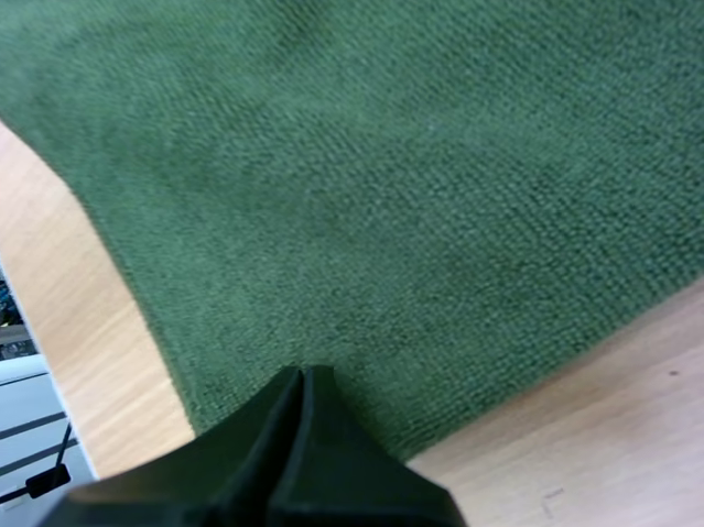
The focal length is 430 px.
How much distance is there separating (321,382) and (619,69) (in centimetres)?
9.8

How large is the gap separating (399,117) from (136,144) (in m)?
0.085

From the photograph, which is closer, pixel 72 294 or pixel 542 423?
pixel 542 423

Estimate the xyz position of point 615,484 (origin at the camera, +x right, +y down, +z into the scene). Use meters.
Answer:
(0.063, 0.053, 0.100)

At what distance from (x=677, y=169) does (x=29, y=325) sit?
8.72 inches

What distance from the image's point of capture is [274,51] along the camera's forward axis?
0.121 meters

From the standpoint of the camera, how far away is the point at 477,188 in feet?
0.332

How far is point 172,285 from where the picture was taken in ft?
0.446

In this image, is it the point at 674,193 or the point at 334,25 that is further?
the point at 334,25

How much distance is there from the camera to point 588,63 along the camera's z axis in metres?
0.095

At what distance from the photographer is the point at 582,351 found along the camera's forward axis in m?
0.095

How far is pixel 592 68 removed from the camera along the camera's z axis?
0.095 meters

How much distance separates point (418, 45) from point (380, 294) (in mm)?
64

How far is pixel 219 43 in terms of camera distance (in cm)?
12.6

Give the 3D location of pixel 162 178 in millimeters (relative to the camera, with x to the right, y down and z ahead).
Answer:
(-60, -27, 135)

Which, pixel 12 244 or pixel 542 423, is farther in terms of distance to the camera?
pixel 12 244

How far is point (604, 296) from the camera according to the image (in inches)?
3.65

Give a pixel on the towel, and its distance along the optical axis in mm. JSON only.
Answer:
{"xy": [418, 165], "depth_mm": 106}
